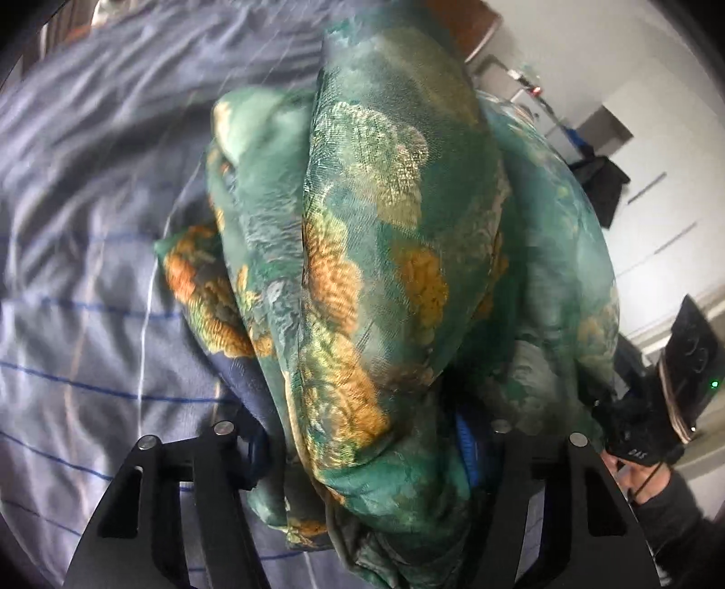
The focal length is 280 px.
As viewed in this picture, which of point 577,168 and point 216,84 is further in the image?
point 577,168

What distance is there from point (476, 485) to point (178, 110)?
29.0 cm

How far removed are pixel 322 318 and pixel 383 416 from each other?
27 millimetres

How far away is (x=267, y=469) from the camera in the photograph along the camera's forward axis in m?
0.072

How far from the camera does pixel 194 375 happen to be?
113 mm

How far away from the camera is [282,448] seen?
0.286 feet

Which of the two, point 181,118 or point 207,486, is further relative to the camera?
point 181,118

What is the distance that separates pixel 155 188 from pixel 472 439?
0.208 meters

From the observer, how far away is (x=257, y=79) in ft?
0.691

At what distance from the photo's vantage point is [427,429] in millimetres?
76

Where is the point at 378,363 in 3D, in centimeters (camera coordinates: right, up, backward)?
(0.4, -1.3, -5.9)

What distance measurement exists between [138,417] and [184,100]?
9.25 inches

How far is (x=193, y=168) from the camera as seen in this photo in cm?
15.1

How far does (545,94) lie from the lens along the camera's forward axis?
1.336 m

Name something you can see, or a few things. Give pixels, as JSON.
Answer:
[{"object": "grey-blue striped bedsheet", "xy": [91, 227]}, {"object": "green floral garment", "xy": [385, 272]}]

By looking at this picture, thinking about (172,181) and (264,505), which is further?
(172,181)

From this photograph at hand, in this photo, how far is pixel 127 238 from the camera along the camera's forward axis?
115mm

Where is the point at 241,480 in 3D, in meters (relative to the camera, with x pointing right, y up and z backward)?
(-0.035, -0.052, -0.064)
